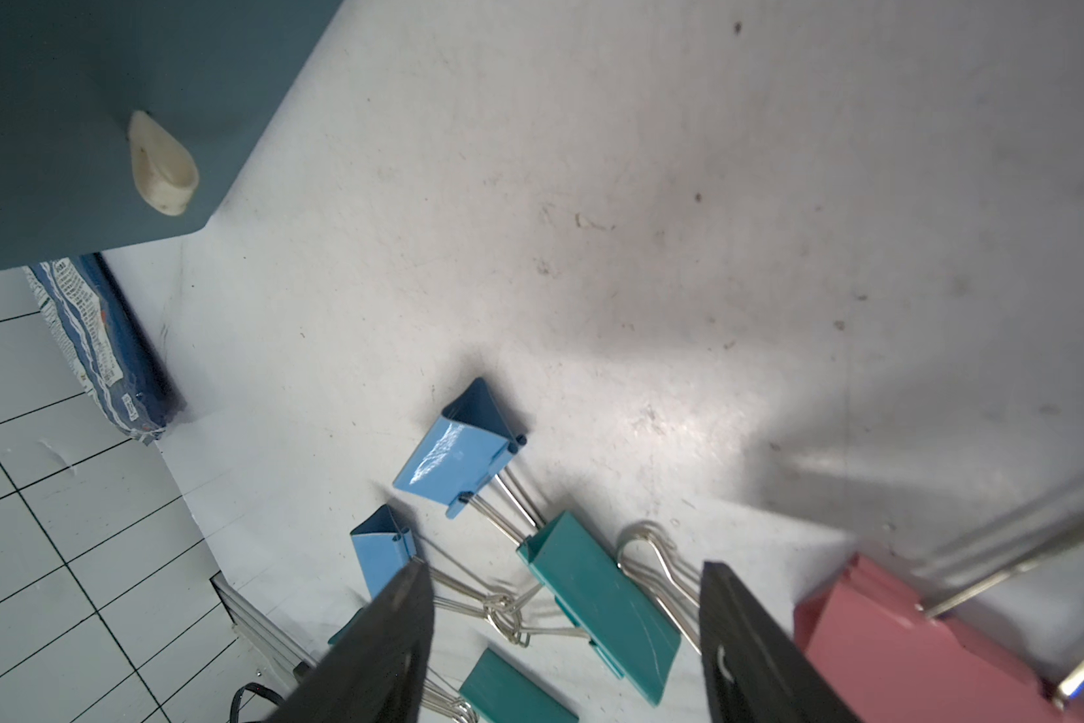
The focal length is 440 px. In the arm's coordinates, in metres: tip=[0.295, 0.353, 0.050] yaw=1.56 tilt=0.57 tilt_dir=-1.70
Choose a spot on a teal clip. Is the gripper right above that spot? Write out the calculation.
Teal clip: pixel (600, 595)
Going straight down, the gripper lands at: (633, 490)
Offset right in the picture ≈ -0.003 m
Offset up in the picture ≈ -0.029 m
Picture right, in the arm's axes = (cos(yaw), sin(yaw)) = (cos(1.56), sin(1.56)) = (0.011, 1.000)
Picture up, in the arm's axes = (-sin(yaw), cos(yaw)) = (-1.000, 0.011)
Move = offset right · picture right + offset up · picture up = -0.003 · (0.011, 1.000) + (-0.029) · (-1.000, 0.011) = (0.029, -0.003) m
Target = tip + move = (0.295, 0.353) + (0.029, -0.003) = (0.324, 0.350) m
Length of the move = √(0.029² + (-0.003)²) = 0.029 m
Lined up (within 0.02 m)? 0.029 ≥ 0.02, so no
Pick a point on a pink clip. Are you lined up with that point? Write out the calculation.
Pink clip: pixel (903, 638)
Going straight down, the gripper lands at: (633, 490)
Offset right in the picture ≈ 0.061 m
Offset up in the picture ≈ 0.001 m
Picture right, in the arm's axes = (cos(yaw), sin(yaw)) = (cos(1.56), sin(1.56)) = (0.011, 1.000)
Picture up, in the arm's axes = (-sin(yaw), cos(yaw)) = (-1.000, 0.011)
Move = offset right · picture right + offset up · picture up = 0.061 · (0.011, 1.000) + 0.001 · (-1.000, 0.011) = (0.000, 0.061) m
Target = tip + move = (0.295, 0.353) + (0.000, 0.061) = (0.295, 0.414) m
Length of the move = √(0.000² + 0.061²) = 0.061 m
Lined up (within 0.02 m)? 0.061 ≥ 0.02, so no
